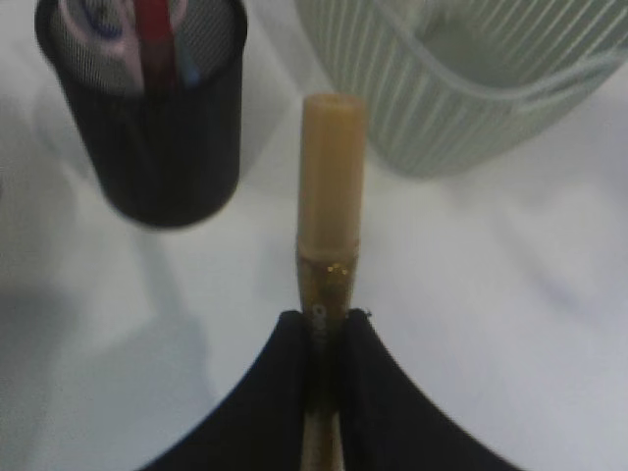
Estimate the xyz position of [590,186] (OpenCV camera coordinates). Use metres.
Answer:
(0.186, -0.022, 0.328)

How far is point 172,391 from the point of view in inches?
9.06

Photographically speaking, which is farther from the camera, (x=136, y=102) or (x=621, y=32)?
(x=621, y=32)

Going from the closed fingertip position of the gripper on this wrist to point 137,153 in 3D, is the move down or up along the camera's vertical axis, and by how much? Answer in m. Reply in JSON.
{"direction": "up", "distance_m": 0.061}

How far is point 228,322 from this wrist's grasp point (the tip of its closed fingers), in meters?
0.138

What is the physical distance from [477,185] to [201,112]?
0.192m

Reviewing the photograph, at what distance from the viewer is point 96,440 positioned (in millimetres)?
216

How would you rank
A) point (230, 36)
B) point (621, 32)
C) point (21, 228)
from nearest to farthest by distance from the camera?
point (230, 36)
point (21, 228)
point (621, 32)

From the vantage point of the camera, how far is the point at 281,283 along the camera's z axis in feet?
0.863

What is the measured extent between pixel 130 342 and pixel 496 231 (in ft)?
0.716

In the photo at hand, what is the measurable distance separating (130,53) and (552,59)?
0.262 meters

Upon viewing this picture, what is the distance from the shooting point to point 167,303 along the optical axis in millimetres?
249

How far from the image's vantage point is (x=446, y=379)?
0.828 ft

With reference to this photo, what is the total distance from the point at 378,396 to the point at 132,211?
0.699ft

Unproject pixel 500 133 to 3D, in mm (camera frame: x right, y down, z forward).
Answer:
(103, -47, 269)

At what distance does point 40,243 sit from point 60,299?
0.034 metres

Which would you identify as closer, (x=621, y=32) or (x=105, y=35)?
(x=105, y=35)

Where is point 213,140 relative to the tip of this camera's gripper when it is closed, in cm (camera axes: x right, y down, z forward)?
(-4.9, -6.8, 10.3)

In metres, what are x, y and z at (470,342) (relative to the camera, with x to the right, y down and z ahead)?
(0.085, 0.067, 0.264)

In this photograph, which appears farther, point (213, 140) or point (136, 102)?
point (213, 140)

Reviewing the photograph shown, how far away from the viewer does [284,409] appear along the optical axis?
0.253ft

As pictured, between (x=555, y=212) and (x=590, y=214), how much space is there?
0.024 m

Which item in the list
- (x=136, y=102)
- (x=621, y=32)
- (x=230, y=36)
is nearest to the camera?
(x=136, y=102)

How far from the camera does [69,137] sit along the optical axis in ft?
0.930

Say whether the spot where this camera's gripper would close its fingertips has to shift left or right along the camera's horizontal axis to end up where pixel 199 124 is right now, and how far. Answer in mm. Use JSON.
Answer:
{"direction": "left", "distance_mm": 51}

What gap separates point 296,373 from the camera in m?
0.090

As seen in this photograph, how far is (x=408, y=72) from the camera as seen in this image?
0.240 metres
